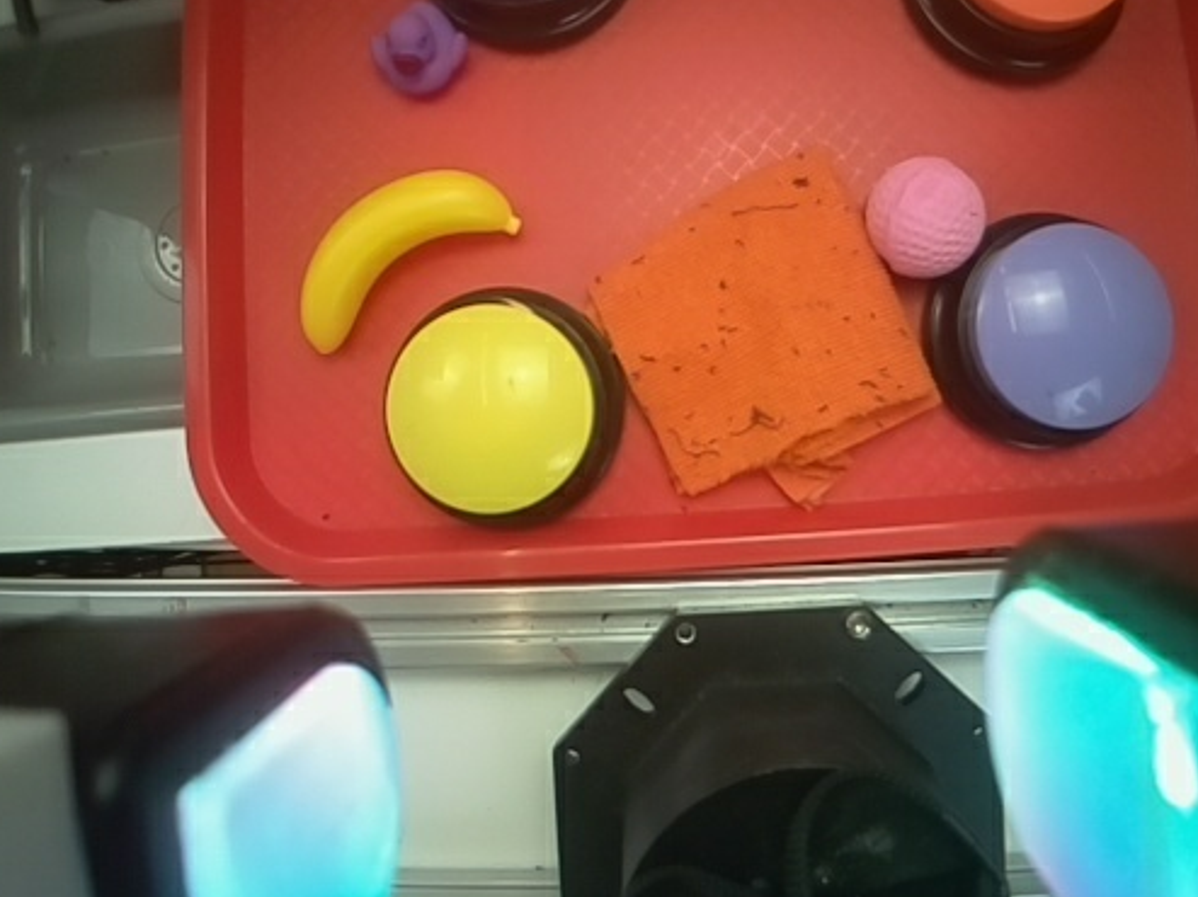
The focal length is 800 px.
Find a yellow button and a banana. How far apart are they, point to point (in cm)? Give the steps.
Yellow button: pixel (493, 406), depth ~ 26.3 cm
Banana: pixel (386, 241), depth ~ 28.1 cm
Offset in the image plane ~ 7.2 cm
Depth offset = 28.1 - 26.3 = 1.8 cm
Total distance = sqrt(offset in the image plane**2 + depth offset**2) = sqrt(7.2**2 + 1.8**2) = 7.4 cm
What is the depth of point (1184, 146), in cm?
31.1
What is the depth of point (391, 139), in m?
0.301
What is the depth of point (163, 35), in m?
0.306
